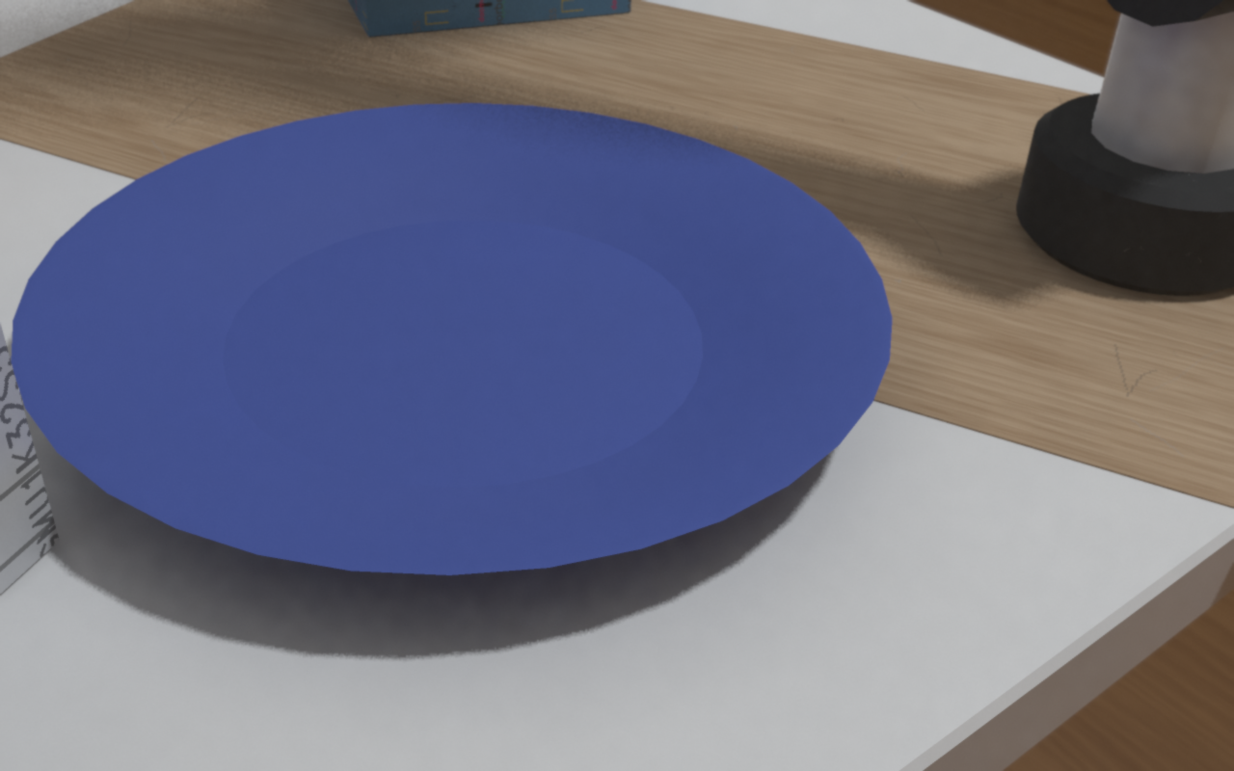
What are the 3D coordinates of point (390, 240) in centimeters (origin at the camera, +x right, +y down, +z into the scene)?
(-6.9, -4.4, 41.1)

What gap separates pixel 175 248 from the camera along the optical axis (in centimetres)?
38.5

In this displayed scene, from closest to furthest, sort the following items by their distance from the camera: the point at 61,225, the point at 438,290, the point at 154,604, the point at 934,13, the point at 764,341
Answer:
1. the point at 154,604
2. the point at 764,341
3. the point at 438,290
4. the point at 61,225
5. the point at 934,13

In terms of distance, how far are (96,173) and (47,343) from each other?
13.5 cm

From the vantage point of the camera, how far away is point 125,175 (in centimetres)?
44.7

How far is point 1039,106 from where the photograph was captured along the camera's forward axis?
52.2cm

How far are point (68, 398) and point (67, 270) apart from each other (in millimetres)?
58

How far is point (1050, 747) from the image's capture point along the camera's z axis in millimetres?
1126

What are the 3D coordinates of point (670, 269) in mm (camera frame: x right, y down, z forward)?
(16, -35, 401)

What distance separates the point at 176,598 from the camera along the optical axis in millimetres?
292

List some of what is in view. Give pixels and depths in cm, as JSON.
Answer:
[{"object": "plate", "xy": [451, 338], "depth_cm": 36.9}]

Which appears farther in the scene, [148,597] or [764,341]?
[764,341]

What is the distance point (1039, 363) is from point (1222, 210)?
0.07 m

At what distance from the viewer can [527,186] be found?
0.43m

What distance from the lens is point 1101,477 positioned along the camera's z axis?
1.110 ft

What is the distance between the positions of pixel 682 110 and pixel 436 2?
12.2 cm

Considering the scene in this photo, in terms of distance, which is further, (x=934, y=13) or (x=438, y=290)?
(x=934, y=13)

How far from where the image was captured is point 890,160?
0.48 metres
